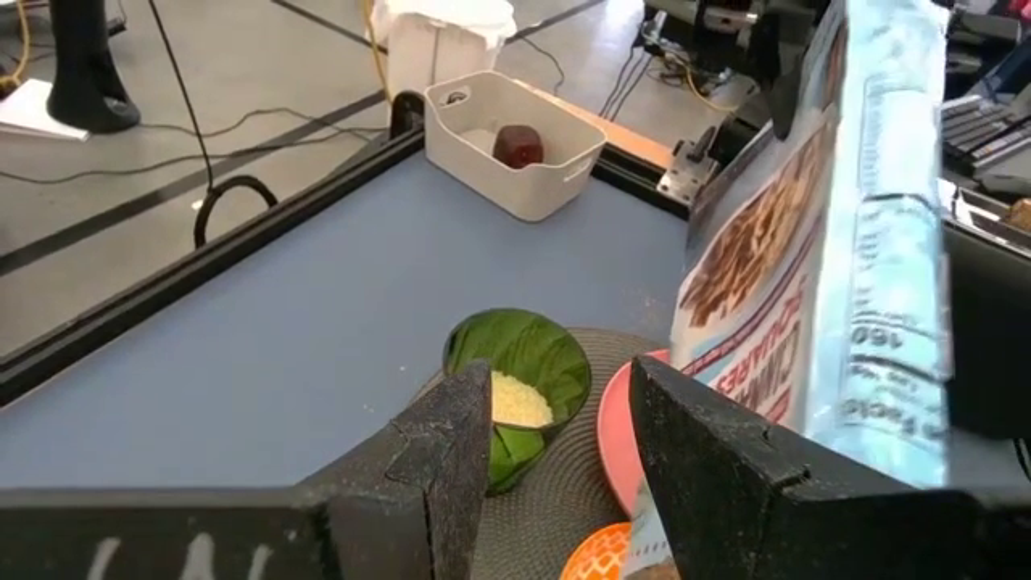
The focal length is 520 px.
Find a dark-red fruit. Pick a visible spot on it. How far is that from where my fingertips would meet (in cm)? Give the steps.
Where the fingertips would meet: pixel (568, 385), depth ~ 11.0 cm
Dark-red fruit: pixel (519, 149), depth ~ 62.8 cm
Ahead = object depth - fingertip depth = 62.8 - 11.0 = 51.8 cm
Right of the fingertips ~ -1.0 cm
Down from the fingertips ~ -19.5 cm
Distance = sqrt(ahead**2 + right**2 + down**2) = sqrt(51.8**2 + (-1.0)**2 + (-19.5)**2) = 55.4 cm
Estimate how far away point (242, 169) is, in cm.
186.0
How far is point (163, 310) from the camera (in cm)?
41.3
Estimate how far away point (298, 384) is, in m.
0.40
